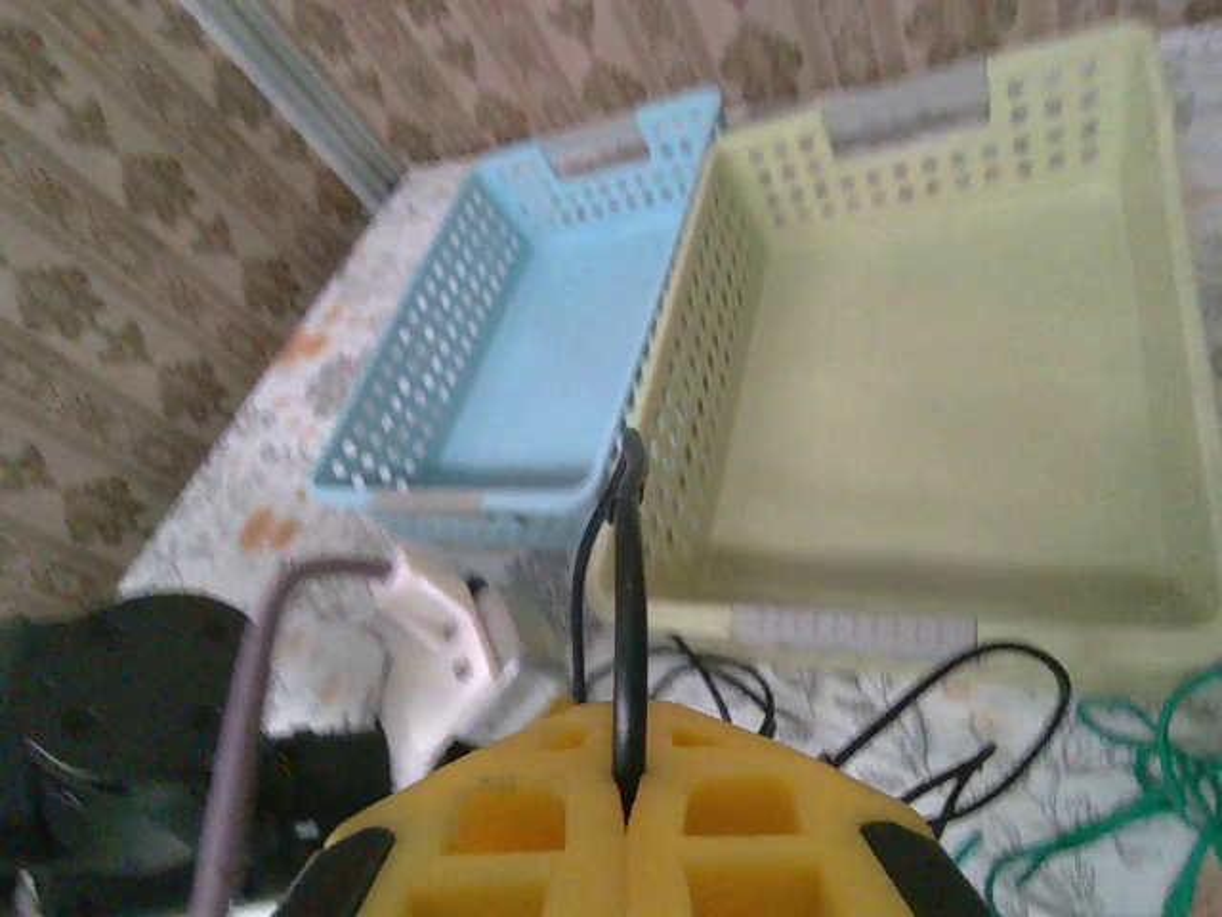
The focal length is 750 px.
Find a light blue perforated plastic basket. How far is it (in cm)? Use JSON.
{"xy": [478, 428], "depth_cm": 51.8}
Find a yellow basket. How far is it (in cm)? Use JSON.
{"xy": [927, 419], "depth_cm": 35.7}
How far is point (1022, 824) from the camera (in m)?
0.259
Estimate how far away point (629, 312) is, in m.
0.508
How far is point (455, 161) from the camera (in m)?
0.784
